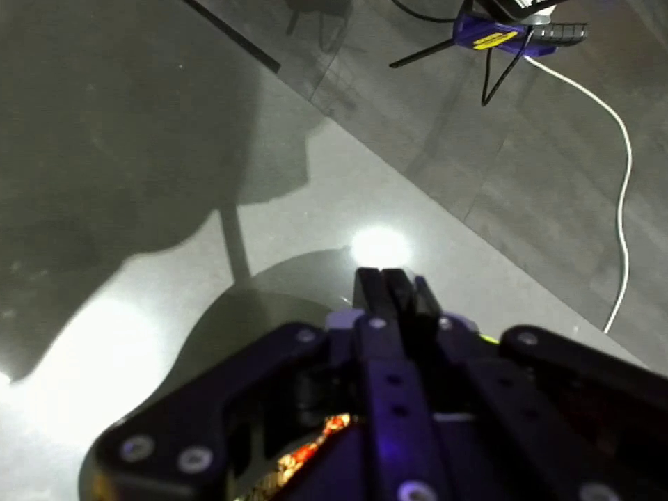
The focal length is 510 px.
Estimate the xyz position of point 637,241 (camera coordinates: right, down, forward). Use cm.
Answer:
(113.8, -3.3, 203.2)

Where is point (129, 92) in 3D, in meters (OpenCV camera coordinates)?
(-0.098, -0.076, 0.238)

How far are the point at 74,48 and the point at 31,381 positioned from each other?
155 millimetres

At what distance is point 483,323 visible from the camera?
362 millimetres

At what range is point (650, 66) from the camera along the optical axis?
1968 mm

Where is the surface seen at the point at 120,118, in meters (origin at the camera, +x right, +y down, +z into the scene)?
(-0.102, -0.063, 0.237)

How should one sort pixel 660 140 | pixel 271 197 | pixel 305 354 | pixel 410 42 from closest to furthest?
1. pixel 305 354
2. pixel 271 197
3. pixel 410 42
4. pixel 660 140

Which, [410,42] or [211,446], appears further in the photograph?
[410,42]

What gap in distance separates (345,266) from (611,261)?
1926 millimetres

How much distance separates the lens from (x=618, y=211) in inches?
76.85

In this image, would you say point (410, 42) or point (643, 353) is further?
point (643, 353)

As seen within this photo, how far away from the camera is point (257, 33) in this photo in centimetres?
119.1

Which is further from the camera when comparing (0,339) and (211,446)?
(0,339)

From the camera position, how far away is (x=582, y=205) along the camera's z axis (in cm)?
184.2

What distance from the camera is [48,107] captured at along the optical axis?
0.22 metres

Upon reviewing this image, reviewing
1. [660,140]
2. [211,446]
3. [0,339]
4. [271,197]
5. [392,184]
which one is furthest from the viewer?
[660,140]

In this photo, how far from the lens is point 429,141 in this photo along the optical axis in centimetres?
147.3

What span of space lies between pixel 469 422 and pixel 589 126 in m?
1.98

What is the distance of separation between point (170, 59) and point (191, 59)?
1.0 cm

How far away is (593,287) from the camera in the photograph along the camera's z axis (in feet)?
6.26

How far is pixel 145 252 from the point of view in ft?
0.81

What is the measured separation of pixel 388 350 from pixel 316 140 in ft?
0.63

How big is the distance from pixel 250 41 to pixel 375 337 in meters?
1.20
